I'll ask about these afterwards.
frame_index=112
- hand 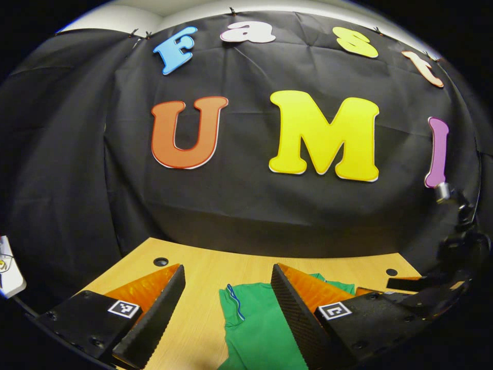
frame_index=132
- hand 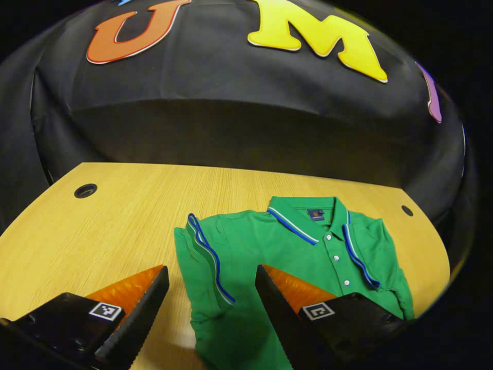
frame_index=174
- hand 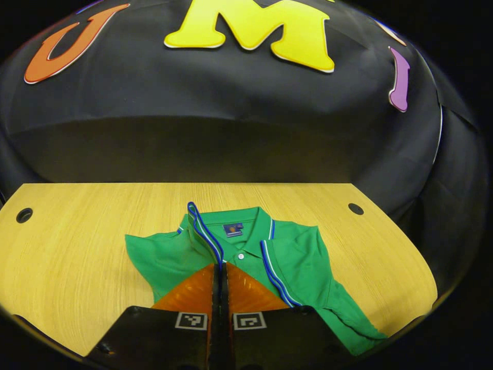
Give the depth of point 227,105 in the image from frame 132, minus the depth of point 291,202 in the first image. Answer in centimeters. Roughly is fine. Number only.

-21

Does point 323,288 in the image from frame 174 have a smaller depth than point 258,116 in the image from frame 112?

Yes

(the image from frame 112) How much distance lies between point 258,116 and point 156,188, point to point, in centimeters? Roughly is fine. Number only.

41

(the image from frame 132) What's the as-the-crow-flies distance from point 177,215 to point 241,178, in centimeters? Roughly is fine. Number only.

15

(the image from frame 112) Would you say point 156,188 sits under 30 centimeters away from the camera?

No

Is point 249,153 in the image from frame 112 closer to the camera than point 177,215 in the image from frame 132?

No

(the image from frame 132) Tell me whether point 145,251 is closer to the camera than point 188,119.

Yes

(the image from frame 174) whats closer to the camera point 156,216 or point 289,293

point 289,293

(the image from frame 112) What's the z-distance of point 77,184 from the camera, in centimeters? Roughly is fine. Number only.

37

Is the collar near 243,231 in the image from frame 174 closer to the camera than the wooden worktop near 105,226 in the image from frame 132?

No

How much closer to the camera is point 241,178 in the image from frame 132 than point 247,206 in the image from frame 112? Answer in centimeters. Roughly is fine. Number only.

17

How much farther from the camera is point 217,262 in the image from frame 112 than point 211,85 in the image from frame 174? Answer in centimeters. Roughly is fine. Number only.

24

